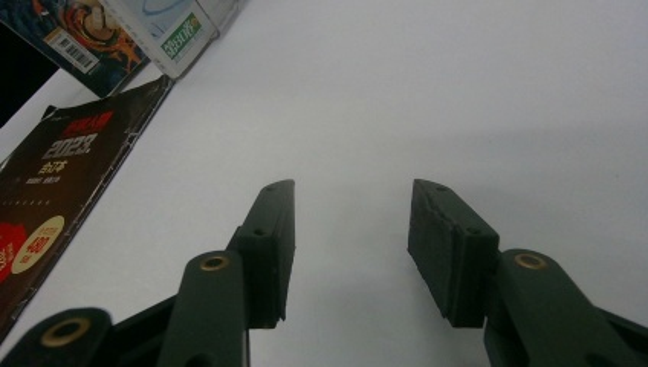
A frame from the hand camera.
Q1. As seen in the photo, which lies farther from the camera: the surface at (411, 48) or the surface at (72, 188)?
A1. The surface at (72, 188) is further.

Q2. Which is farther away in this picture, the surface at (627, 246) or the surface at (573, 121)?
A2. The more distant is the surface at (573, 121).

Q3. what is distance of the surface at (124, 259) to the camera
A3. I'd say 18.6 cm.

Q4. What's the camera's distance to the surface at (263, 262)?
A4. Somewhere near 7.3 cm.

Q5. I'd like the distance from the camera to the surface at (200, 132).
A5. The surface at (200, 132) sits about 22.9 cm away.

